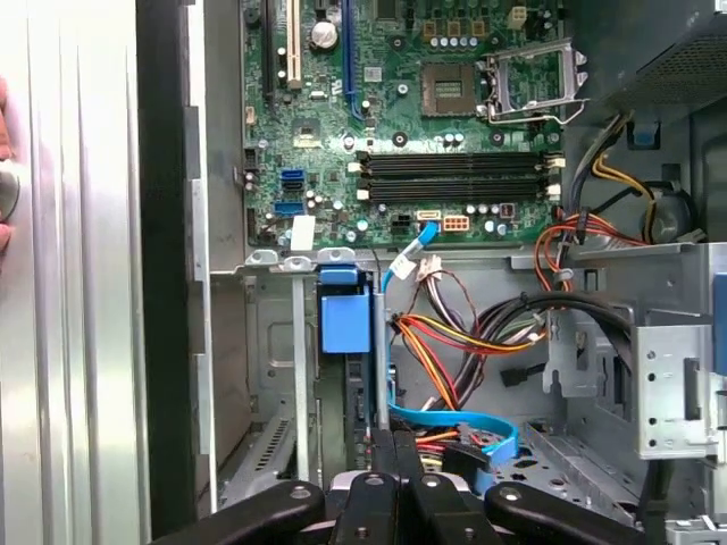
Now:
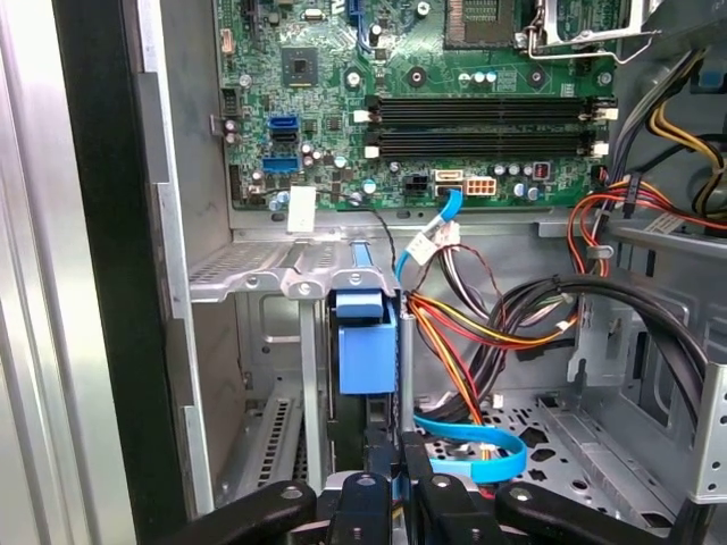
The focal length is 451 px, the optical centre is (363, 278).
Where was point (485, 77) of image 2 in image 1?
[454, 138]
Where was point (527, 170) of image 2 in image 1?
[495, 210]
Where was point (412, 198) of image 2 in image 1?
[399, 235]
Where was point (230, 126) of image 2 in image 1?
[249, 177]
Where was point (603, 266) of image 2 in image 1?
[567, 287]
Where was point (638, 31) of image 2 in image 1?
[572, 99]
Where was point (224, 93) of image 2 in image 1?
[246, 152]
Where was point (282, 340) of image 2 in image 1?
[285, 364]
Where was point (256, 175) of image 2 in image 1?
[268, 215]
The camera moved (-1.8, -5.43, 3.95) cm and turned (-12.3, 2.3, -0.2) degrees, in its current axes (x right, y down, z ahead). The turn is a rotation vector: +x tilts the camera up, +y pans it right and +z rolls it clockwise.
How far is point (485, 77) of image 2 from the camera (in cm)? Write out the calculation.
Same point in image 1: (454, 138)
Lens distortion: small
With the camera's turn undone = (454, 138) rotated by (12.3, -2.3, 0.2) degrees = (444, 24)
Shift in y = 24 - 77 = -53 px
Pixels from centre = 24 - 278 = -254 px
Depth = (focal length * move down - pixels from centre * move ahead) / shift = (451 * (-5.43) - (-254) * 3.95) / (-53) = (-2448.93 - (-1003.3)) / (-53) = -1445.63 / (-53) = 27.3 cm
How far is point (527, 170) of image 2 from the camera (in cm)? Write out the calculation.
Same point in image 1: (495, 210)
Lens distortion: small
With the camera's turn undone = (495, 210) rotated by (12.3, -2.3, 0.2) degrees = (483, 108)
Shift in y = 108 - 170 = -62 px
Pixels from centre = 108 - 278 = -170 px
Depth = (focal length * move down - pixels from centre * move ahead) / shift = (451 * (-5.43) - (-170) * 3.95) / (-62) = (-2448.93 - (-671.5)) / (-62) = -1777.43 / (-62) = 28.7 cm
